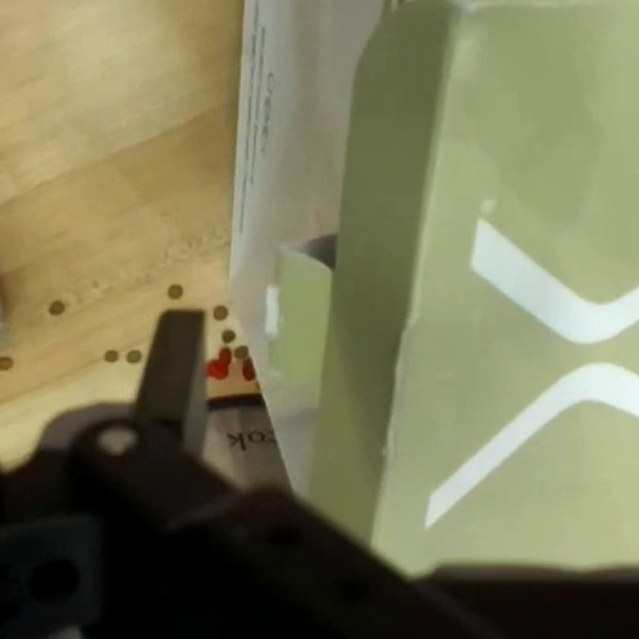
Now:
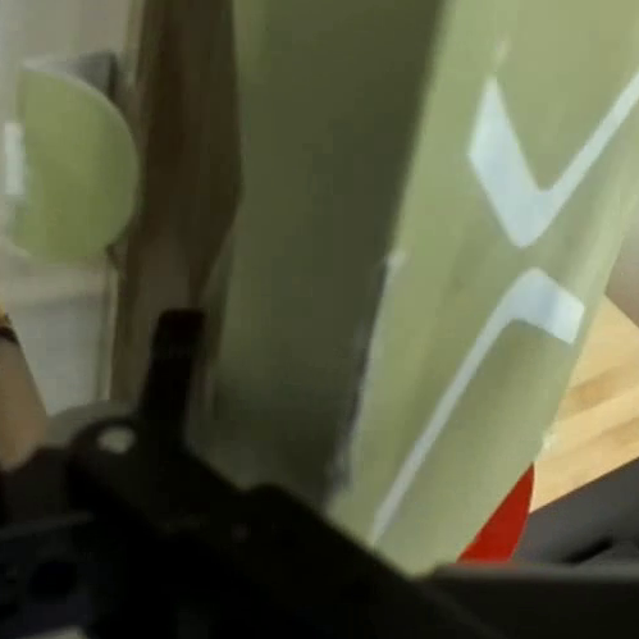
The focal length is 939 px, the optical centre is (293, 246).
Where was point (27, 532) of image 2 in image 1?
on the gripper
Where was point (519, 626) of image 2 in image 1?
on the gripper
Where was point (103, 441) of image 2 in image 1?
on the gripper
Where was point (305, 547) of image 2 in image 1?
on the gripper
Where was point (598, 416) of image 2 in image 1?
out of view
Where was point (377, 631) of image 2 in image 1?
on the gripper
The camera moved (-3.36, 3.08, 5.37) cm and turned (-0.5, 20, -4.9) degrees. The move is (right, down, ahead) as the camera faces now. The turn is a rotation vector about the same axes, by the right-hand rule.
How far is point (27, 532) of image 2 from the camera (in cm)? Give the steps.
In image 1: it moves with the camera, so can't triangulate
Estimated depth ≈ 10.7 cm
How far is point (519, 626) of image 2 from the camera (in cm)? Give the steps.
In image 1: it moves with the camera, so can't triangulate
Estimated depth ≈ 8.7 cm
